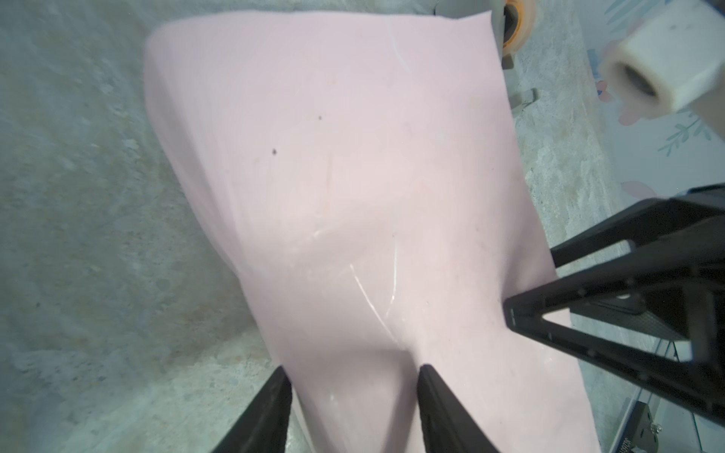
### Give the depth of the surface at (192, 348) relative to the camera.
12.5 centimeters

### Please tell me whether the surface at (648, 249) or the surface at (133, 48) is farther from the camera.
the surface at (133, 48)

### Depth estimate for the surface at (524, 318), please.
11.8 centimeters

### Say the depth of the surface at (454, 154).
10.5 centimeters

